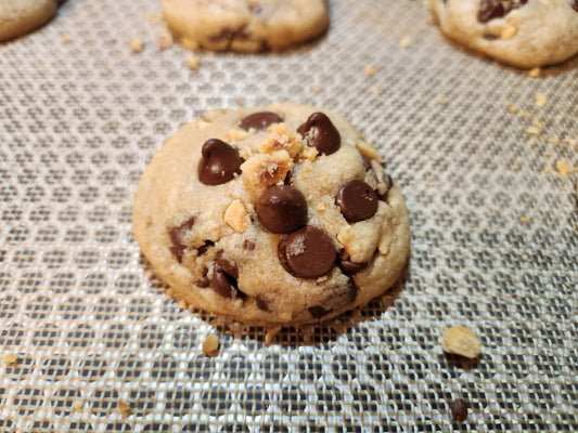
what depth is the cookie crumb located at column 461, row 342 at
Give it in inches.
Depth: 4.5 in.

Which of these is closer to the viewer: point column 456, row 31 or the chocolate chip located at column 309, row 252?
The chocolate chip located at column 309, row 252, it seems.

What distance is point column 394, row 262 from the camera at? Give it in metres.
I'd say 0.117 m.

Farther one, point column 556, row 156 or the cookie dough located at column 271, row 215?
Point column 556, row 156, by depth.

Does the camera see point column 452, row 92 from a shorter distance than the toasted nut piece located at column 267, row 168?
No

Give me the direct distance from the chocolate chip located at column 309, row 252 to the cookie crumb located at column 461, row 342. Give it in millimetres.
Somewhere around 36 mm.

